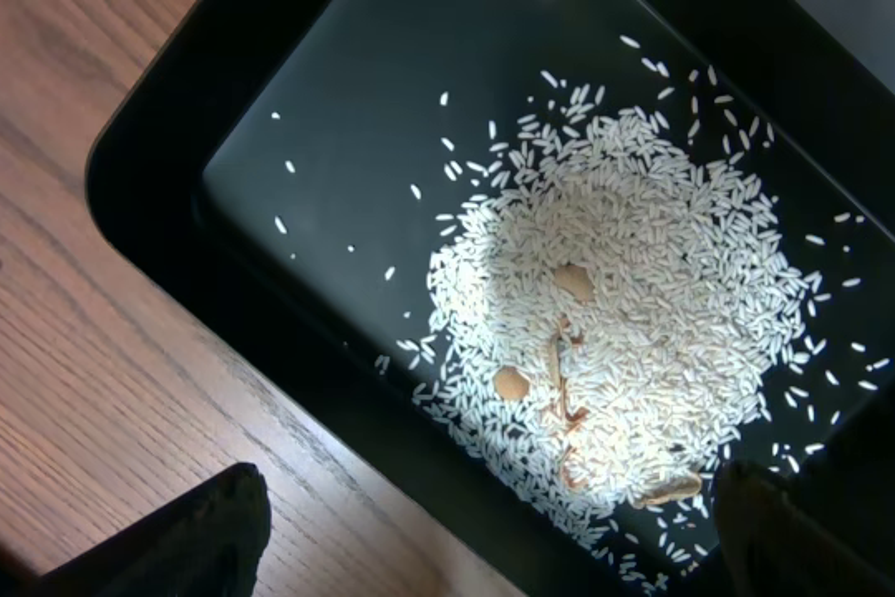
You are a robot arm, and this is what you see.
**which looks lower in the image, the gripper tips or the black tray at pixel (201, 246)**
The gripper tips

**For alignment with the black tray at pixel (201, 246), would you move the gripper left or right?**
Left

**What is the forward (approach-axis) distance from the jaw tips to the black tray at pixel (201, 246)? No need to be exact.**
12 cm

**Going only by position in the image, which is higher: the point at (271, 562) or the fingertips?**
The fingertips

